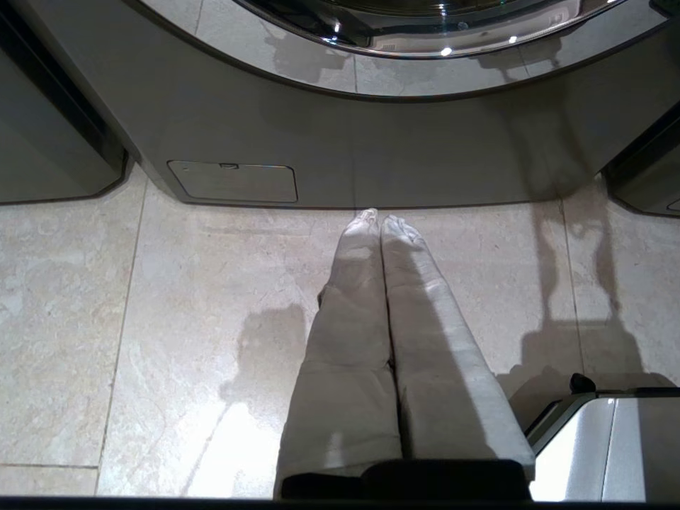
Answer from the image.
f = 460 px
Q1. What distance is the spot at (105, 366) from the camera at? Tell me briefly.
A1. Somewhere near 25.7 in.

Q2. What distance is the spot at (29, 128) from the camera at? Tell me briefly.
A2. Somewhere near 21.2 in.

Q3. What distance is the spot at (675, 199) from the camera at? Tell me briefly.
A3. Somewhere near 26.6 in.

Q4. What distance is the glossy floor tiles seen at (25, 319) from the camera at? Tell me briefly.
A4. Somewhere near 26.4 in.

Q5. What distance is the spot at (109, 243) from the camera at? Tell me briefly.
A5. Somewhere near 27.7 in.

